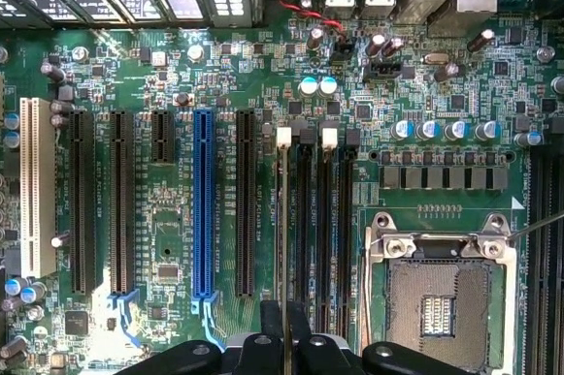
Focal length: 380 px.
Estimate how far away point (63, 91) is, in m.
0.191
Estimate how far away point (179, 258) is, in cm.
19.3
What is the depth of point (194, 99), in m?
0.190
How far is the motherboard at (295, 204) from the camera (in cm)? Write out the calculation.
Actual size ≈ 26.3 cm
Endpoints: (2, 218), (528, 194)
Size in the image = √((528 − 2)² + (218 − 194)²) = 527 px
Distance = focal length × actual size ÷ size in the image = 380 × 26.3 ÷ 527 = 19.0 cm
